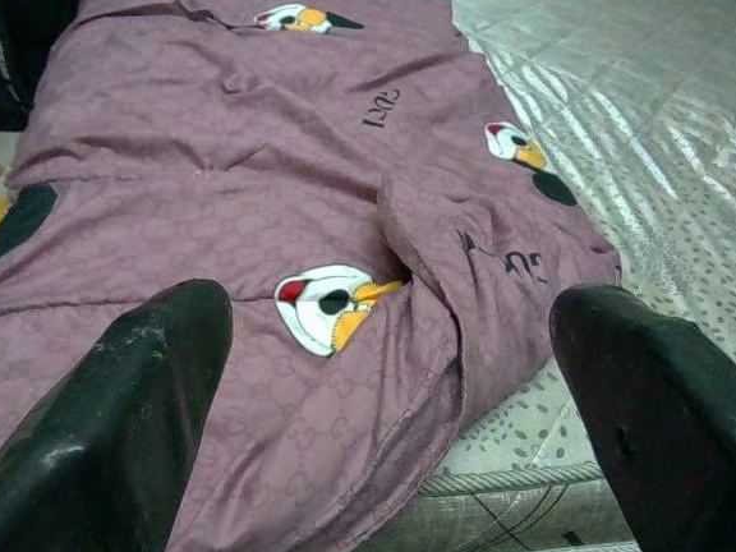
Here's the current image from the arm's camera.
How far is pixel <638, 369> from where the picture was taken, in mm? Tell me briefly. Roughly 72 millimeters.
How long would a straight line from pixel <418, 130> to pixel <58, 317> be, in mm? Tell me briefly. About 362 millimeters apart.
In this photo, does pixel <113, 77> lie less than 300 millimeters from the point the shot was taken from? No.
From this vantage point, how far off is pixel <418, 130>, in mm? Tell me briefly. Roughly 523 millimeters from the viewpoint.
what's the real distance pixel <266, 160> to pixel <638, 369>
In mm, please. Tell me briefly. 401 millimeters or so.
How far from the camera would you say pixel <266, 160> is, in mm? Tell me briefly. Looks like 437 millimeters.
Please compare pixel <367, 193> and pixel <592, 22> and say which is nearer to the camera. Answer in a sentence. I'd say pixel <367, 193>.
